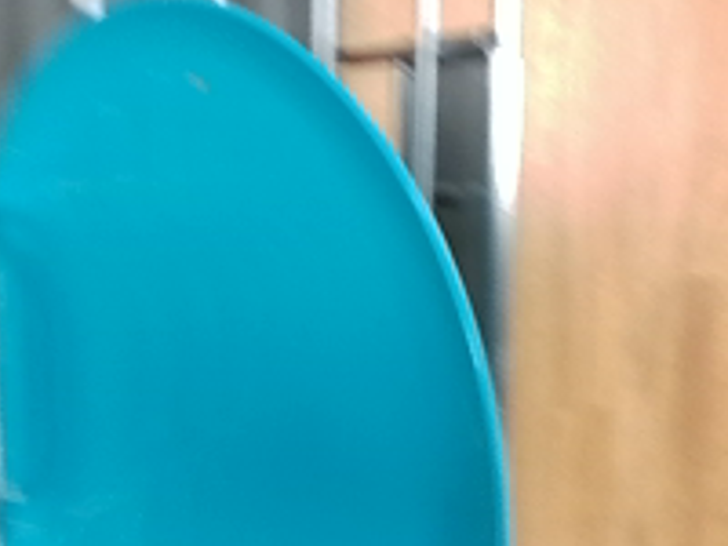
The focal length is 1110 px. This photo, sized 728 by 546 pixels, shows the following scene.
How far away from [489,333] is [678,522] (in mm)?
205

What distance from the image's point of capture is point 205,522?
24.7cm

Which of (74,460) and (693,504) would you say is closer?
(74,460)

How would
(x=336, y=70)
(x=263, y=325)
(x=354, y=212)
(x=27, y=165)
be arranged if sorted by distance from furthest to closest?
(x=336, y=70), (x=27, y=165), (x=263, y=325), (x=354, y=212)

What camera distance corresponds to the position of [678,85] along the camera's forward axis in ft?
1.295

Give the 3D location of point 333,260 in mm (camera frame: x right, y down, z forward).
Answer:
(-6, -2, 203)

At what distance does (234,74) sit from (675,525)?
0.287 meters

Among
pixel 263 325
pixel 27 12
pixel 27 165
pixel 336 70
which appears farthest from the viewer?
pixel 336 70

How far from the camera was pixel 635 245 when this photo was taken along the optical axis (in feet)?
1.307

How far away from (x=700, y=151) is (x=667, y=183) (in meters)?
0.017

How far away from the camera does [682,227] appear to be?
0.404m

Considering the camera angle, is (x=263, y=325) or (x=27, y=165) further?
(x=27, y=165)

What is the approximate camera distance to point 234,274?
22.5cm

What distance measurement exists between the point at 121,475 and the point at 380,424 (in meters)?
0.091

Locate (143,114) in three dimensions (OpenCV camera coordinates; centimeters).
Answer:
(-4.6, -3.3, 23.3)

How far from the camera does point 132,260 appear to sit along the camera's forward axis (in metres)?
0.249

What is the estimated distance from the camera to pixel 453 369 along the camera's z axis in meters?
0.187

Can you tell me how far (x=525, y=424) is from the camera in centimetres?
39.3

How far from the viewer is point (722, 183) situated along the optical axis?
0.407m

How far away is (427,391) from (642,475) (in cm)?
24.4

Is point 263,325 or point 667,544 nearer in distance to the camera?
point 263,325

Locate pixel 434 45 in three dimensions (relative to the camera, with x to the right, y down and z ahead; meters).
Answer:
(0.017, -0.055, 0.271)

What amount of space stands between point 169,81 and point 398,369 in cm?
7.6
